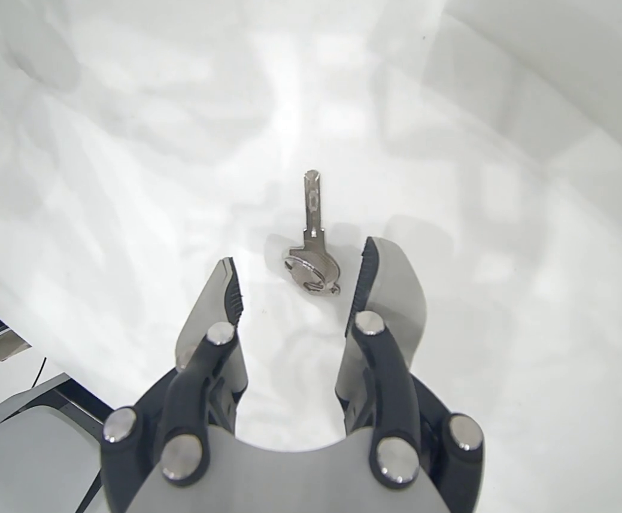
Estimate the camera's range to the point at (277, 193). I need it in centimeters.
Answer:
13.6
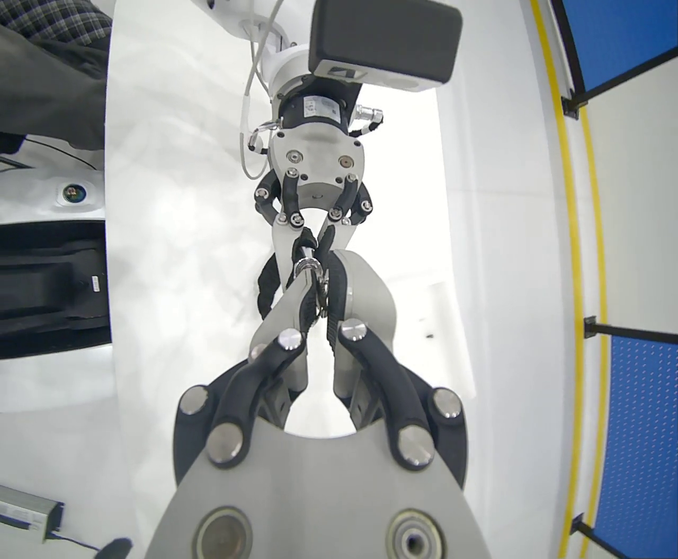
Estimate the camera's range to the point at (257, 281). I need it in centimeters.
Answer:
41.3
